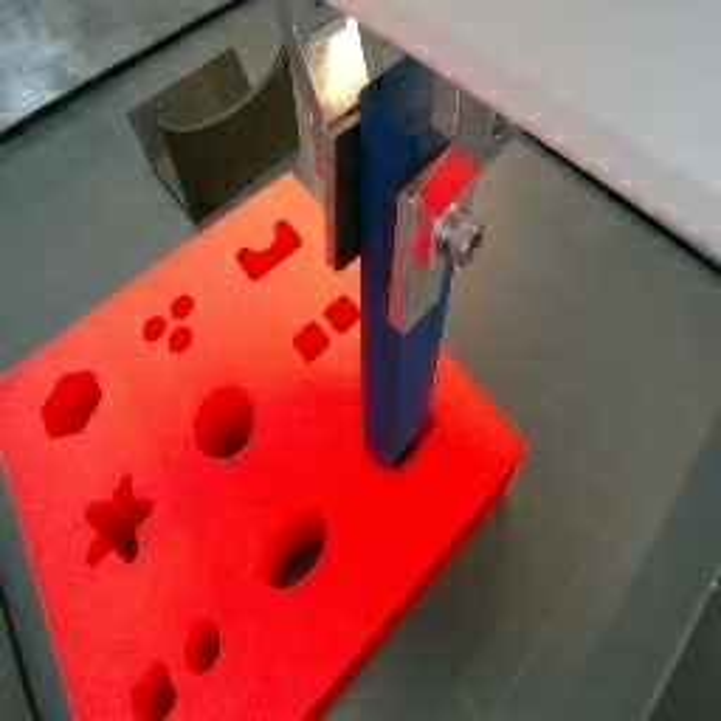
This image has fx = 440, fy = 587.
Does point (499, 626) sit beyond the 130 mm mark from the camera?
Yes
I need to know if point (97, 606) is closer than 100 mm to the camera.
No
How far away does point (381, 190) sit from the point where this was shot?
128 mm
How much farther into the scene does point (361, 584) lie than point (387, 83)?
95 mm
